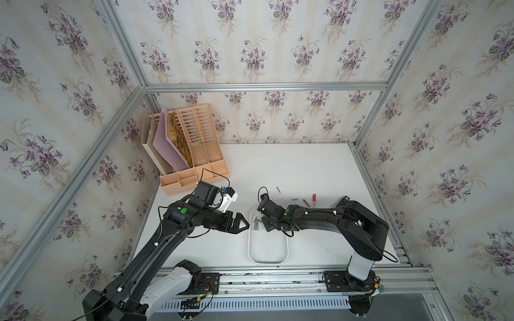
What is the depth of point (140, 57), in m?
0.86
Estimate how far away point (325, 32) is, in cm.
82.2
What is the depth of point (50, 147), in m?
0.55
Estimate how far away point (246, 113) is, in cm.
111.6
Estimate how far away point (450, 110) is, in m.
0.71
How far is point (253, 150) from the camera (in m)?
1.24
